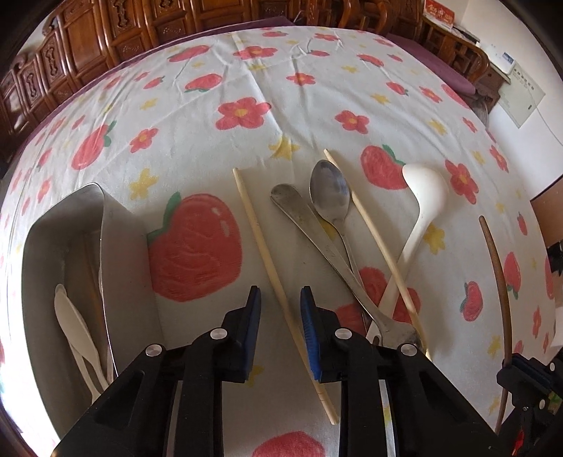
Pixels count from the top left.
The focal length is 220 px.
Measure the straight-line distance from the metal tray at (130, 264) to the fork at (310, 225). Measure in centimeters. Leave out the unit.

11.9

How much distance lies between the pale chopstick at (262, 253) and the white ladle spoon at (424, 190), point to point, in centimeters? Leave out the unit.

12.9

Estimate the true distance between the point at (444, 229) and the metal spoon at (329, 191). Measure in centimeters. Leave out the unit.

10.9

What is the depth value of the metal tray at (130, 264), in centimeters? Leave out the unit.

10.6

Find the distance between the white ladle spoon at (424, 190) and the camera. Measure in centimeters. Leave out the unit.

13.4

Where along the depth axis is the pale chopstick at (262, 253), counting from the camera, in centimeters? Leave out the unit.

13.9

